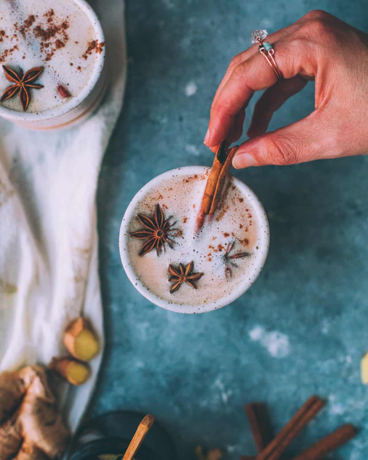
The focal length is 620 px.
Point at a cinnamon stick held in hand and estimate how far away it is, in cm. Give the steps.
Position in the image: (216, 182)
Edge pixels: (199, 228), (227, 148)
Size in the image = √((227 − 199)² + (228 − 148)²) = 85 px
Physical size ≈ 4.6 cm
Distance = focal length × physical size / size in the image = 620 × 4.6 / 85 = 33.6 cm
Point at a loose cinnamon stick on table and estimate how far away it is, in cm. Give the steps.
Position in the image: (258, 424)
Edge pixels: (253, 402), (264, 448)
Size in the image = √((264 − 253)² + (448 − 402)²) = 47 px
Physical size ≈ 3.1 cm
Distance = focal length × physical size / size in the image = 620 × 3.1 / 47 = 40.9 cm
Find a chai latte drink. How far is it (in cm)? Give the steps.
Position in the image: (186, 245)
Edge pixels: (120, 239), (267, 245)
Size in the image = √((267 − 120)² + (245 − 239)²) = 147 px
Physical size ≈ 8.4 cm
Distance = focal length × physical size / size in the image = 620 × 8.4 / 147 = 35.4 cm
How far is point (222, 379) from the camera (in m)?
0.411
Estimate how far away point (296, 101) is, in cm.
40.6
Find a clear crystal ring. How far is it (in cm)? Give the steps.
Position in the image: (266, 50)
Edge pixels: (255, 30), (280, 78)
Size in the image = √((280 − 255)² + (78 − 30)²) = 54 px
Physical size ≈ 2.9 cm
Distance = focal length × physical size / size in the image = 620 × 2.9 / 54 = 33.3 cm
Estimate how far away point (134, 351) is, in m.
0.413
